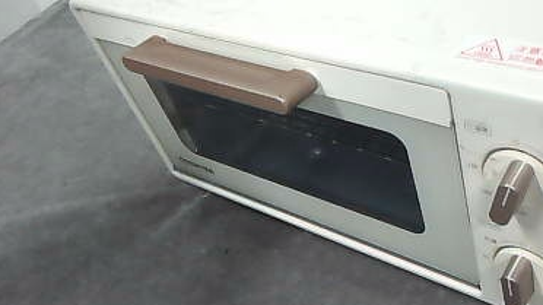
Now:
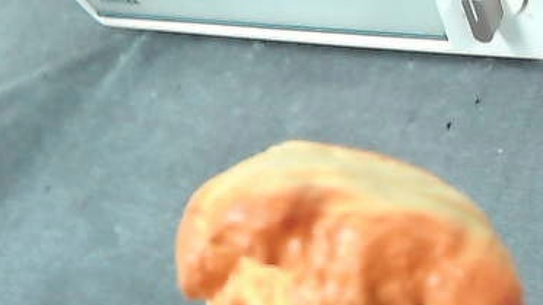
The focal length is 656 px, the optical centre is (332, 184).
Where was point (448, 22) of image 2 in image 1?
[484, 280]
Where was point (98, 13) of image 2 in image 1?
[173, 167]
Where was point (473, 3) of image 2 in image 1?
[511, 283]
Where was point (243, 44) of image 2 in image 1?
[294, 229]
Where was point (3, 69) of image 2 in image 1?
[71, 186]
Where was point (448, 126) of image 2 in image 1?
out of view
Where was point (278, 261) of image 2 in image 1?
out of view
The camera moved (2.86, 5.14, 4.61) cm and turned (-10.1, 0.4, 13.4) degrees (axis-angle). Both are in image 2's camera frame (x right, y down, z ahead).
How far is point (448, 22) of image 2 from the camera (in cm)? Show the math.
Same point in image 1: (484, 280)
Lens distortion: small
Without the rotation = (484, 280) rotated by (10.1, -0.4, -13.4) degrees = (483, 128)
Parallax in y = 128 − 22 = 106 px
Pixels from centre = 128 − 184 = -56 px
Depth = (focal length × move down − pixels from centre × move ahead) / parallax = (656 × 5.14 − (-56) × 4.61) / 106 = (3371.84 − (-258.16)) / 106 = 3630 / 106 = 34.2 cm
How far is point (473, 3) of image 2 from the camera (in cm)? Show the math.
Same point in image 1: (511, 283)
Lens distortion: small
Without the rotation = (511, 283) rotated by (10.1, -0.4, -13.4) degrees = (510, 124)
Parallax in y = 124 − 3 = 121 px
Pixels from centre = 124 − 184 = -60 px
Depth = (focal length × move down − pixels from centre × move ahead) / parallax = (656 × 5.14 − (-60) × 4.61) / 121 = (3371.84 − (-276.6)) / 121 = 3648.44 / 121 = 30.2 cm
